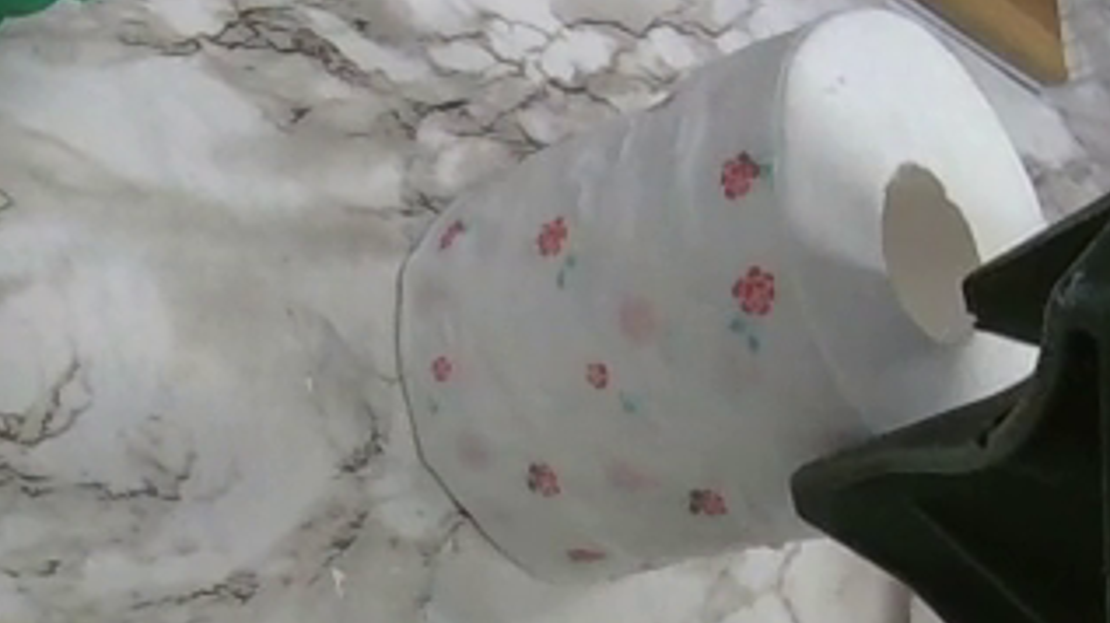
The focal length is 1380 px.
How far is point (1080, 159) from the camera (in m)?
0.622
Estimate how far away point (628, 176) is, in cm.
28.2
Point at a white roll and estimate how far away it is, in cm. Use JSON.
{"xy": [712, 292], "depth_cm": 26.6}
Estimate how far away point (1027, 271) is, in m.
0.265
